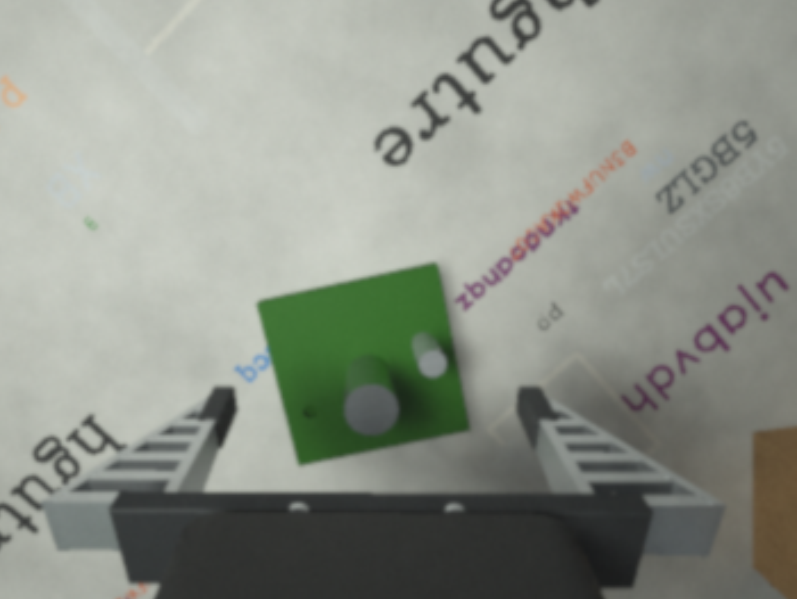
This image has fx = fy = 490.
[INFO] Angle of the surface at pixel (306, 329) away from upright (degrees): 90 degrees
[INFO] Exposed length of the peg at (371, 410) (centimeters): 4 centimetres
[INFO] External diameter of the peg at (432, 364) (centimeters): 1 centimetre
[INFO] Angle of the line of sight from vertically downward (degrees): 13 degrees
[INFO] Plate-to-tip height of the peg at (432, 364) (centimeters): 3 centimetres
